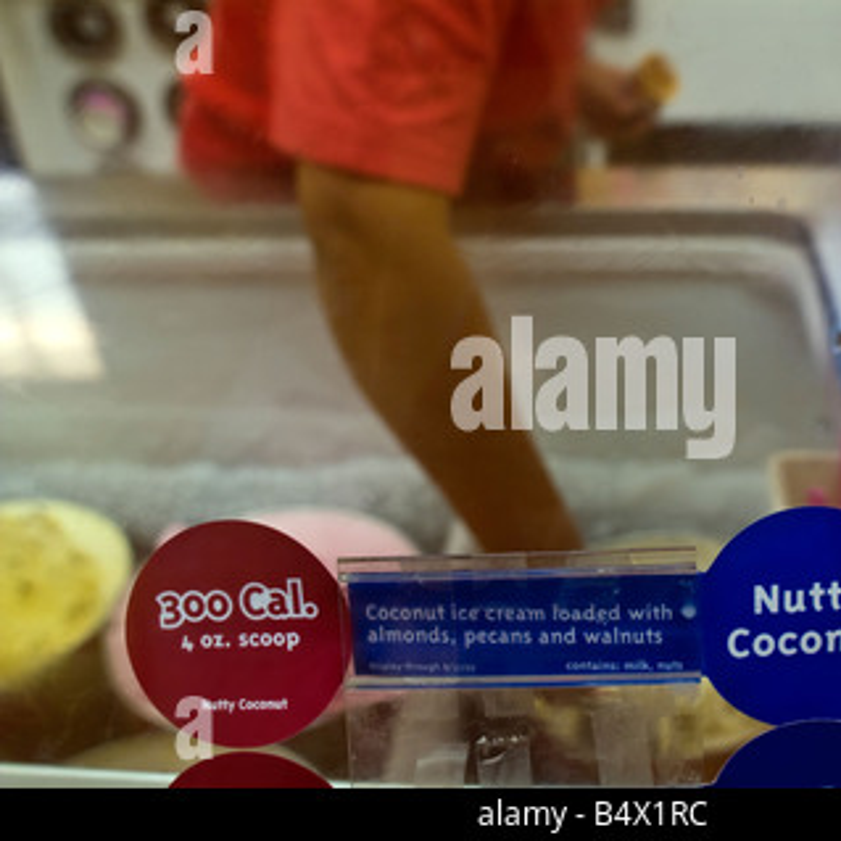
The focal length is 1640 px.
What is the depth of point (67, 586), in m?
0.604
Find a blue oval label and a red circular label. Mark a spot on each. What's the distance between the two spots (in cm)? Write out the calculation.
Blue oval label: pixel (808, 615), depth ≈ 53.5 cm
Red circular label: pixel (235, 634), depth ≈ 54.3 cm
Offset in the image plane ≈ 18.8 cm
Depth offset = 54.3 − 53.5 = 0.8 cm
Total distance = √(offset in the image plane² + depth offset²) = √(18.8² + 0.8²) = 18.8 cm
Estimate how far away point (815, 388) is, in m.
0.737
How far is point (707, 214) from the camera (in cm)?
70.2
